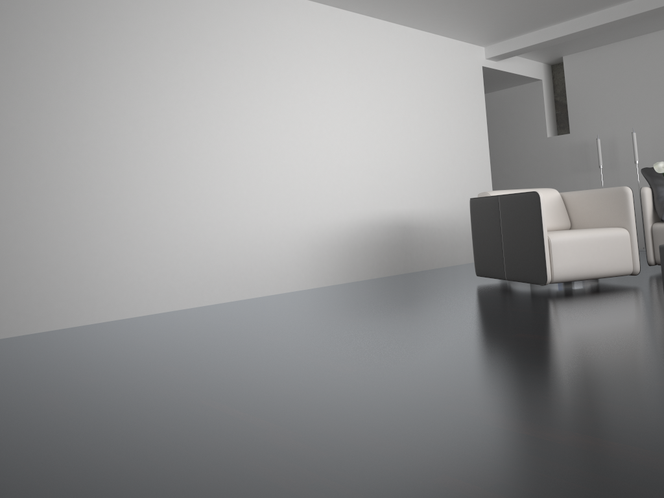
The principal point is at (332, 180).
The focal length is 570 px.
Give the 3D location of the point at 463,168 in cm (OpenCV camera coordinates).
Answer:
(146, -13, 631)

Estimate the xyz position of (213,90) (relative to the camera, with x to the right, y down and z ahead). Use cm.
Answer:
(-90, -68, 431)

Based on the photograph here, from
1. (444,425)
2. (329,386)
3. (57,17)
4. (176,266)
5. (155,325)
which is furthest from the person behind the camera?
(176,266)

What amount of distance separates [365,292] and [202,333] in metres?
1.60

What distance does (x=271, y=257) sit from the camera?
4.51 metres

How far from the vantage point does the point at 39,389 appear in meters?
2.09

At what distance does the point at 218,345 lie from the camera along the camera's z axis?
268cm

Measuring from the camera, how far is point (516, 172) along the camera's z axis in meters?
7.96

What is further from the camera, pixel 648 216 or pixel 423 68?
pixel 423 68

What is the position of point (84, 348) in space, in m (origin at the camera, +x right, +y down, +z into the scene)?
(-1.22, 0.83, 2.81)

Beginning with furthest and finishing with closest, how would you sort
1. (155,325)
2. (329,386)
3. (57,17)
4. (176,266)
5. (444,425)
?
(176,266) → (57,17) → (155,325) → (329,386) → (444,425)

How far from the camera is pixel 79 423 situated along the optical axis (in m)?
1.68

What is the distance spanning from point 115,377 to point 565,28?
5.62 metres

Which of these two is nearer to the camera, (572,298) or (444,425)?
(444,425)

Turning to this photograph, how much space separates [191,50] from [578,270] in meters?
3.10

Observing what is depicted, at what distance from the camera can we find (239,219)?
4.36 metres

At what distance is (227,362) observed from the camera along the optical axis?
7.62 feet

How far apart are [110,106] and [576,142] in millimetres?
5804

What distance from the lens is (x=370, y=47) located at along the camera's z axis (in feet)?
18.0

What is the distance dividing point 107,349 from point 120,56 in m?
2.03

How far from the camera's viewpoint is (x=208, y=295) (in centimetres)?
412

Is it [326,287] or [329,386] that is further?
[326,287]

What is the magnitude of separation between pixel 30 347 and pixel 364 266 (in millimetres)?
2903
